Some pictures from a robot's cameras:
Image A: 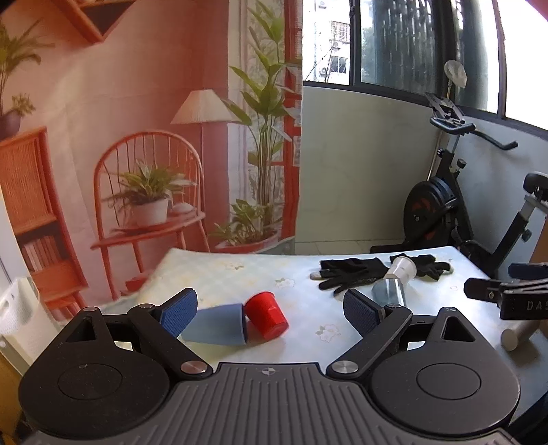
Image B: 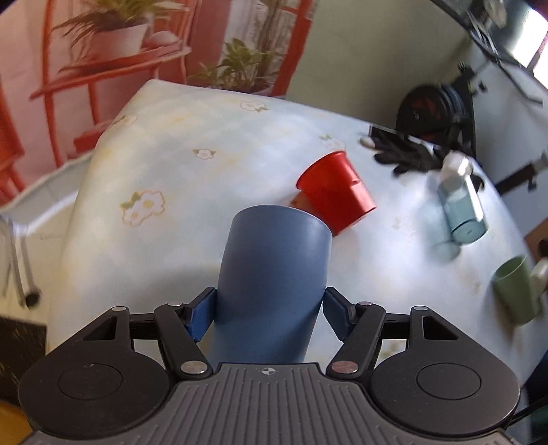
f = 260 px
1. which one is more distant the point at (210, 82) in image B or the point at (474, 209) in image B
The point at (210, 82) in image B is the farther one.
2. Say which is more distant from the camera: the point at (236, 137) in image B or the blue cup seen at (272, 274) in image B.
The point at (236, 137) in image B, I'd say.
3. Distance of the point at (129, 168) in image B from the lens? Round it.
Its depth is about 0.24 m.
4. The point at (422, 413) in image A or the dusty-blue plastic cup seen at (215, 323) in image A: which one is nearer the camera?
Looks like the point at (422, 413) in image A.
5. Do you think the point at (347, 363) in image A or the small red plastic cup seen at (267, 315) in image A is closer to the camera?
The point at (347, 363) in image A is in front.
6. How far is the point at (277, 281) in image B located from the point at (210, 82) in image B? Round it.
0.83 m or so.
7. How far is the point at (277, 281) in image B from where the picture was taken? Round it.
About 0.12 m.
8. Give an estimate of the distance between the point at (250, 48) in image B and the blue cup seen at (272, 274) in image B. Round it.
The distance is about 0.87 m.
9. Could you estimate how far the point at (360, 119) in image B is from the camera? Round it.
Approximately 1.46 m.
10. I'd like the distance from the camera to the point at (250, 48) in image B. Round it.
Approximately 0.71 m.
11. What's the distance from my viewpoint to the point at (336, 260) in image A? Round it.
0.62 m or so.
